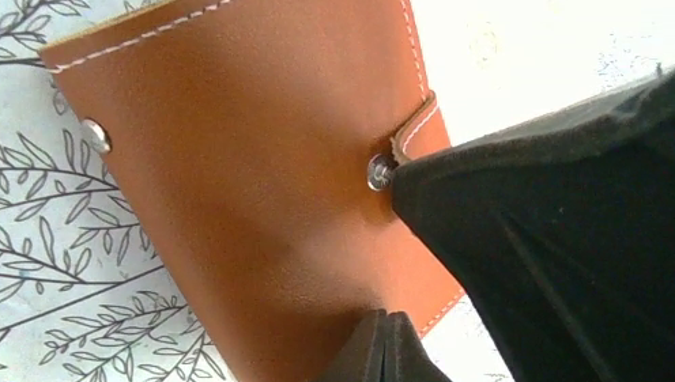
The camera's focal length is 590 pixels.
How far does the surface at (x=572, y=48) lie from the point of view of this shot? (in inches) 9.0 in
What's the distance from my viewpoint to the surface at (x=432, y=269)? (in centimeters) 15.5 cm
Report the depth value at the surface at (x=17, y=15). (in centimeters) 10.7 cm
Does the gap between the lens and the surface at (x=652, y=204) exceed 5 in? no
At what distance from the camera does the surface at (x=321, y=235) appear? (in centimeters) 13.1 cm
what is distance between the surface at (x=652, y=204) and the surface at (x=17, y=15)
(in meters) 0.104 m
